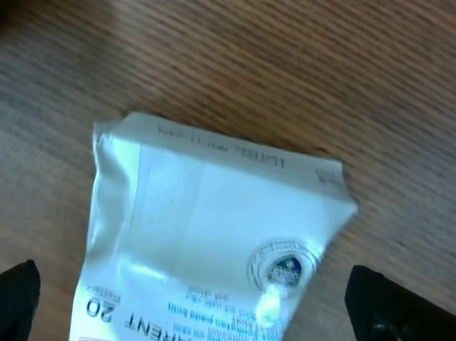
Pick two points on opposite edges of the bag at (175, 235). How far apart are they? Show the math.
Physical span ≈ 7.6 cm
Edges: (90, 225), (322, 253)
Apparent span = √((322 − 90)² + (253 − 225)²) = 234 px
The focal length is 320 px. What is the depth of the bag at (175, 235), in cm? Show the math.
Distance from the camera = focal length × physical span ÷ apparent span = 320 × 7.6 ÷ 234 = 10.4 cm
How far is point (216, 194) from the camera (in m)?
0.097
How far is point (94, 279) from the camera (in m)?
0.116
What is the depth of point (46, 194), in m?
0.135
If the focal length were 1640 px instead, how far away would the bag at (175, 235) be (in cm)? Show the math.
Distance from the camera = focal length × physical span ÷ apparent span = 1640 × 7.6 ÷ 234 = 53.3 cm
